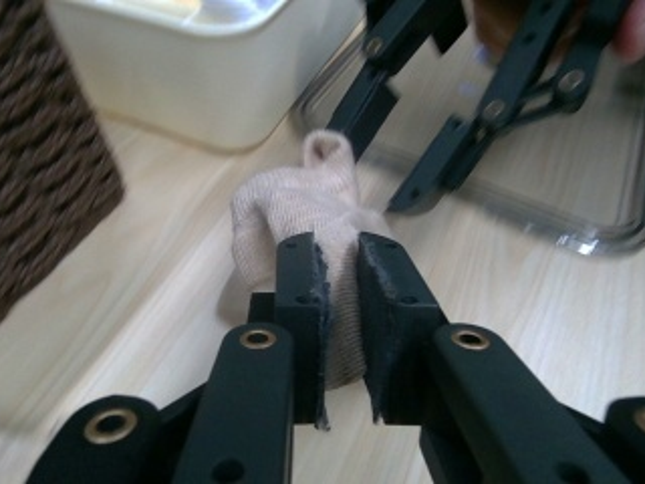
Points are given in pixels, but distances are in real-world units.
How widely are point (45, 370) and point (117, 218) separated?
0.261 ft

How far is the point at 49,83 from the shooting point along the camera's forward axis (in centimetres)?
16.1

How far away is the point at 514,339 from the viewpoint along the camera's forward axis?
0.191 m

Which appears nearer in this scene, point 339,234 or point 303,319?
point 303,319

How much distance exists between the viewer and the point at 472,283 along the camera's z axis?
20.6 centimetres

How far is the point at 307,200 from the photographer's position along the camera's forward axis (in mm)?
128

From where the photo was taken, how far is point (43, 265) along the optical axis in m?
0.188

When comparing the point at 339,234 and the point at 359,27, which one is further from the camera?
the point at 359,27

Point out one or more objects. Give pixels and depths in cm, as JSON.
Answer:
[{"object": "beige sock", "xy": [299, 212], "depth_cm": 12.4}]

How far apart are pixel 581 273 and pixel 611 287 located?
14 millimetres

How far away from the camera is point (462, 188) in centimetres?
23.8

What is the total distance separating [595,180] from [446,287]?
116 millimetres

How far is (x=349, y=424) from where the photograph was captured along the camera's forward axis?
16.7cm

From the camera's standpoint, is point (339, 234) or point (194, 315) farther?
point (194, 315)

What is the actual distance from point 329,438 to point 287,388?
0.382 ft

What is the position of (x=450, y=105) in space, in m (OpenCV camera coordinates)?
(0.080, -0.086, 0.281)

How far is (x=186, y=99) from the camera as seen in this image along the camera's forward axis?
0.731ft

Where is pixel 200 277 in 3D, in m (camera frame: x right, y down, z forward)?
(-0.057, 0.016, 0.201)
